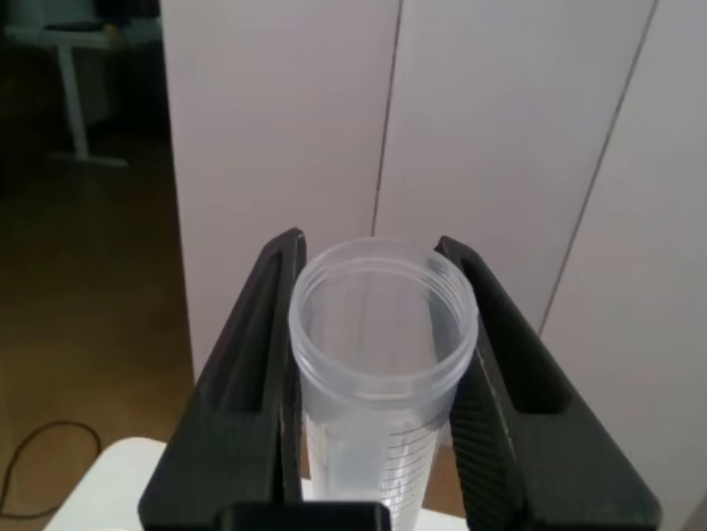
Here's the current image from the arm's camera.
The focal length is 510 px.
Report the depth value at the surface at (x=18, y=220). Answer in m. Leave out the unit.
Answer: 2.36
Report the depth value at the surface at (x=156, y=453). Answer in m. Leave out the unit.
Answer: 0.45
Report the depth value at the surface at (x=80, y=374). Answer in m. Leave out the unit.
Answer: 1.55
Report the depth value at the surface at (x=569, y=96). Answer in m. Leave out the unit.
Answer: 0.92
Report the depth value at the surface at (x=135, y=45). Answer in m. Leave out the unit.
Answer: 3.04
